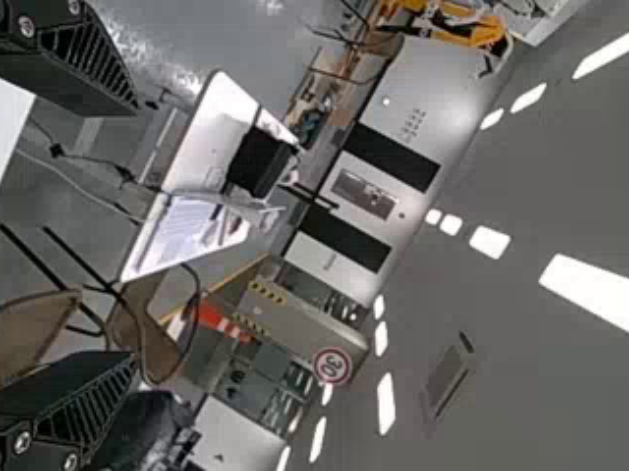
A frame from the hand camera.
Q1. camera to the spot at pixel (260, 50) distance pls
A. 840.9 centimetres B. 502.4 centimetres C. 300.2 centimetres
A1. C.

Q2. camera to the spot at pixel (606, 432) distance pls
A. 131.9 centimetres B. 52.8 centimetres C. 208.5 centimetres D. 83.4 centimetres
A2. C.

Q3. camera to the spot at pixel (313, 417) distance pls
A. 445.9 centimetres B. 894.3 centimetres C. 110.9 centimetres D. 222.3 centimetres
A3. B.

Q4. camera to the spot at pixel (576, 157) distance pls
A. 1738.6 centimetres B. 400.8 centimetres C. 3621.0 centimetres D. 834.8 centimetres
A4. B.

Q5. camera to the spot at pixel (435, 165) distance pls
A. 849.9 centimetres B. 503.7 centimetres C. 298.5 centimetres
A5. A.

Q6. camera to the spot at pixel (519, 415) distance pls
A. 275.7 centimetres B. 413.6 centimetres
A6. A.

